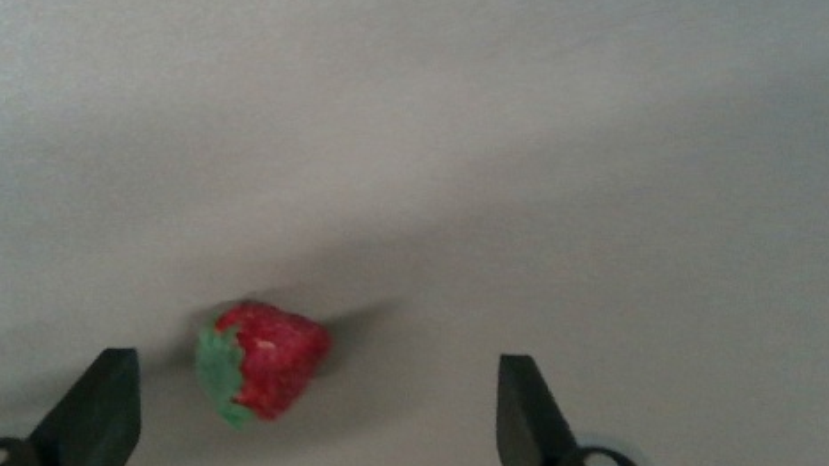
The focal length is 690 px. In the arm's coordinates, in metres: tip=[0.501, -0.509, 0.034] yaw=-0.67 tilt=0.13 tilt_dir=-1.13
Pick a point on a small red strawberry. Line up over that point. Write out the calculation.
Small red strawberry: pixel (262, 353)
Spot straight below the gripper: (314, 365)
Error right in the image ~ -0.014 m
Error up in the image ~ 0.006 m
Image right, in the arm's axes = (cos(yaw), sin(yaw)) = (cos(-0.67), sin(-0.67)) = (0.784, -0.621)
Image up, in the arm's axes = (-sin(yaw), cos(yaw)) = (0.621, 0.784)
Move = error right * image right + error up * image up = -0.014 * (0.784, -0.621) + 0.006 * (0.621, 0.784) = (-0.007, 0.013) m
New position = tip + move = (0.501, -0.509) + (-0.007, 0.013) = (0.494, -0.496) m
Distance to move = sqrt((-0.007)**2 + 0.013**2) = 0.015 m
Lined up before moving (within 0.02 m)? 0.015 < 0.02, so yes
